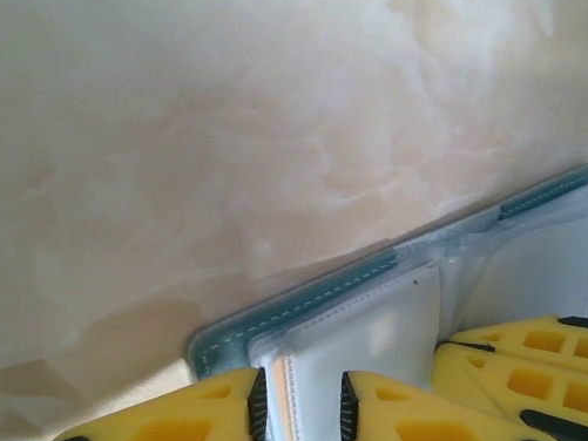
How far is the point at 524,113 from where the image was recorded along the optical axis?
138mm

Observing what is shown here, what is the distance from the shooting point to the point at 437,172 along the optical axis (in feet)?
0.413

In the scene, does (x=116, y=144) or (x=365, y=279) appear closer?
(x=116, y=144)

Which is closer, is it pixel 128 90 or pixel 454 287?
pixel 128 90

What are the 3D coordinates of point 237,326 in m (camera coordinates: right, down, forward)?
(-0.013, 0.024, 0.103)

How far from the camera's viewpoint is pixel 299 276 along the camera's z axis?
0.111 m

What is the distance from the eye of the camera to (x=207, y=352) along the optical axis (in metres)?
0.100

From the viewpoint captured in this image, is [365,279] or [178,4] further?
[365,279]

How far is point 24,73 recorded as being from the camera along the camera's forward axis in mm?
72

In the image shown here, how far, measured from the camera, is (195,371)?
101 millimetres

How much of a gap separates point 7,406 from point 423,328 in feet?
0.329

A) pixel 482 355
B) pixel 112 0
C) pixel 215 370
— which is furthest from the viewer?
pixel 482 355

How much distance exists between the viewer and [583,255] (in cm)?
16.7

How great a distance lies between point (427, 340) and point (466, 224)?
0.036 m

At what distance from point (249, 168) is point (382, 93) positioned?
1.48 inches

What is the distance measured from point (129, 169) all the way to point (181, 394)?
4.1 cm

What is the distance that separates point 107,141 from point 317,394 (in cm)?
7.6

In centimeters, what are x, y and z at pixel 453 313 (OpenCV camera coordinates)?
(4.8, 2.8, 13.6)

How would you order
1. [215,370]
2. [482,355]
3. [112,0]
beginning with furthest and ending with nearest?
[482,355] → [215,370] → [112,0]

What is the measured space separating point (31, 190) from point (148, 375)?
45 millimetres

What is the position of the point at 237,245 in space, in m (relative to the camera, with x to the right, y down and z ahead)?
(-0.012, 0.005, 0.100)

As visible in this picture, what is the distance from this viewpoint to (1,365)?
82 millimetres

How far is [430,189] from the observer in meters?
0.126
